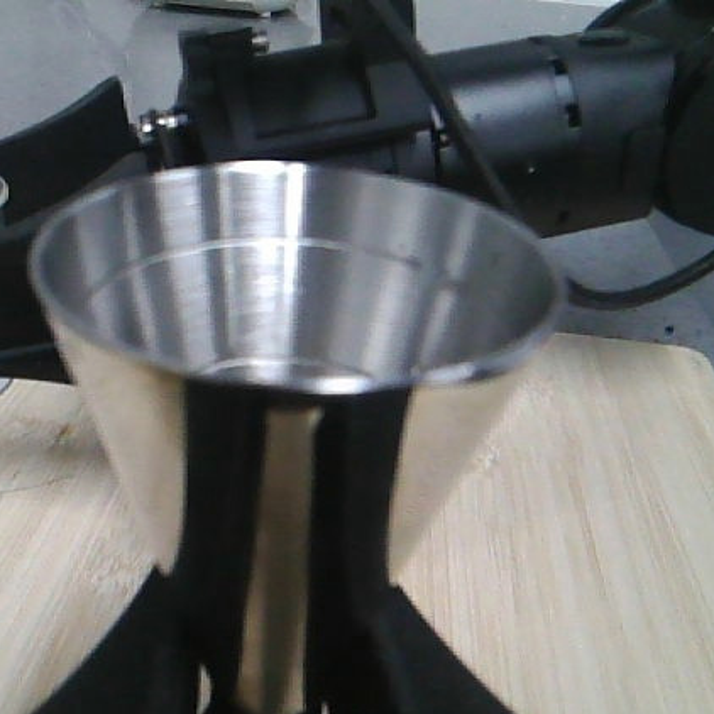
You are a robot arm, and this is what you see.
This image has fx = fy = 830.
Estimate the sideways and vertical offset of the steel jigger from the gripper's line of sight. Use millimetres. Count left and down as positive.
[-3, -40]
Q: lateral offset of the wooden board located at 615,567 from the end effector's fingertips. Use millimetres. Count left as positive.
-87
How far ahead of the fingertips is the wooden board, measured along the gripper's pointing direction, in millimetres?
81
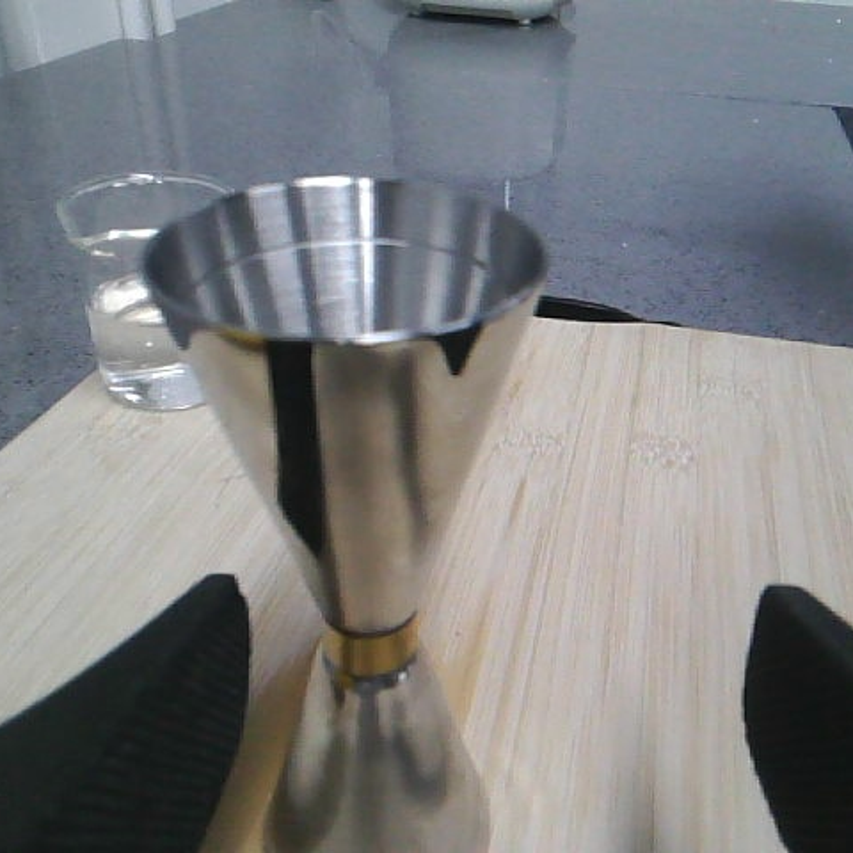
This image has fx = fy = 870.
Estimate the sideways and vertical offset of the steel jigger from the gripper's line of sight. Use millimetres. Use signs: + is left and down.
[21, -40]
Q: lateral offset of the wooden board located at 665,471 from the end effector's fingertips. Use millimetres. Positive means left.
-50
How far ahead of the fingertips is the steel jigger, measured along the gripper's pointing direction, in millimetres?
19
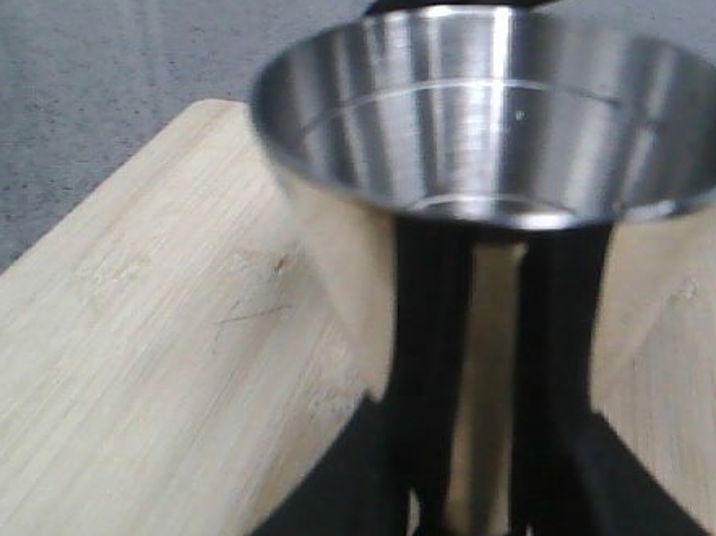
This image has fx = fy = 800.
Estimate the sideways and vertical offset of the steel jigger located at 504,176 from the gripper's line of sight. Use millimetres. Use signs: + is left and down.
[-4, -40]
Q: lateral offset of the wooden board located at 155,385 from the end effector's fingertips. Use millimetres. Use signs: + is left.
77
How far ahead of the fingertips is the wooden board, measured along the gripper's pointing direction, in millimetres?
73
